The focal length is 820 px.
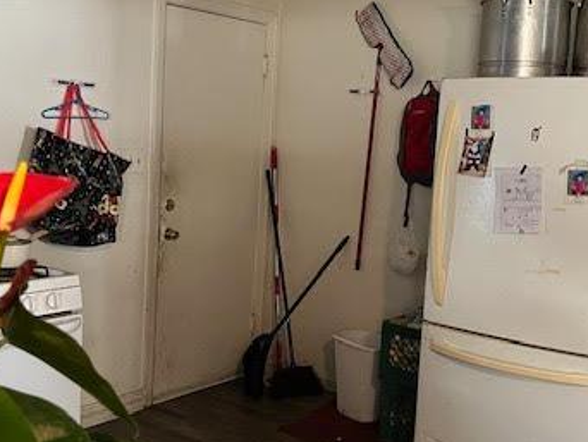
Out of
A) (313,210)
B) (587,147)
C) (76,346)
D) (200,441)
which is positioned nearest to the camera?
(76,346)

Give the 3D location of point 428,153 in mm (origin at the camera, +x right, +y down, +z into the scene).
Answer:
(626, -311, 3743)

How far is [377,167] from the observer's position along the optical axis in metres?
4.14

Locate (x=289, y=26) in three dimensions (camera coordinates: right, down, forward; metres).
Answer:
(-0.02, -1.07, 4.46)

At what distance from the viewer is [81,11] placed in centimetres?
354

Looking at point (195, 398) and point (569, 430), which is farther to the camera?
point (195, 398)

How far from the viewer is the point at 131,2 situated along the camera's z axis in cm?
372

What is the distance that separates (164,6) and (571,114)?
204 cm

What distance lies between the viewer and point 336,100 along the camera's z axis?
4.28 meters

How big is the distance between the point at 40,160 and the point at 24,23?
0.56m

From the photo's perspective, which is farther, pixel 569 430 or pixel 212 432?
pixel 212 432

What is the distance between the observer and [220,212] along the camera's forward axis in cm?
433

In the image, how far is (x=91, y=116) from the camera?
363 centimetres

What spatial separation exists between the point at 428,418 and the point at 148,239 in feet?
5.31

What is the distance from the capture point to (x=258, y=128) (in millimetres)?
4472

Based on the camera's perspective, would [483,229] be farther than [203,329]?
No

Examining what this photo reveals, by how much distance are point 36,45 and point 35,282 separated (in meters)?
1.10

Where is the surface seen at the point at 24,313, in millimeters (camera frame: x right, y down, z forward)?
(-213, 73, 664)

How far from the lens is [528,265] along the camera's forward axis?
111 inches

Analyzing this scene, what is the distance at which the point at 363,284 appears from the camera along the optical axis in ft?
13.9

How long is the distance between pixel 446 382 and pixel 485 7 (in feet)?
4.83

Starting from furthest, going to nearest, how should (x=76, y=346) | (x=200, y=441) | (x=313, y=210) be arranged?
(x=313, y=210)
(x=200, y=441)
(x=76, y=346)

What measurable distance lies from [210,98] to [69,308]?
156 centimetres
